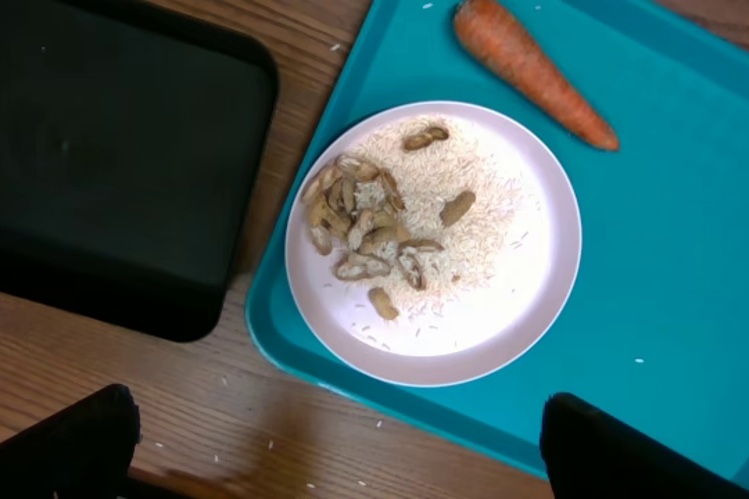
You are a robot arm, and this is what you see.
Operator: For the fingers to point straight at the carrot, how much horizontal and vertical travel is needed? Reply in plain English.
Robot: Jog 3.4 inches to the right and 2.6 inches up.
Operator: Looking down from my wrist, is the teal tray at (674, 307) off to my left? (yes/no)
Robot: No
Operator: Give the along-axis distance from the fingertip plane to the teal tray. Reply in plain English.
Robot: Looks like 7.6 inches.
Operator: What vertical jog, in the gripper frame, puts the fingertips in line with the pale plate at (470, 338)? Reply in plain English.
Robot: The up/down offset of the pale plate at (470, 338) from the tool axis, in the end effector's frame, is 4.8 inches down.
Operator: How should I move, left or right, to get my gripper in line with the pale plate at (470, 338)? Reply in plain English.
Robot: The pale plate? right.
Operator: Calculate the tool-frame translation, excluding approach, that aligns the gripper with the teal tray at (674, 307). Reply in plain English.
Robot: The alignment correction needed for the teal tray at (674, 307) in the gripper's own frame is 9.2 inches to the right and 3.9 inches down.
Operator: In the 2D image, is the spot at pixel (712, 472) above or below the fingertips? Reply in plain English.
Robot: In the 2D image, the spot at pixel (712, 472) is below the fingertips.
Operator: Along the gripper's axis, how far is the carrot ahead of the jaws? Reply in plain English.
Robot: I'd say 8.0 inches.
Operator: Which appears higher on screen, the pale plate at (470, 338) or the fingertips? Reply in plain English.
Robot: In the picture, the pale plate at (470, 338) appears higher than the fingertips.
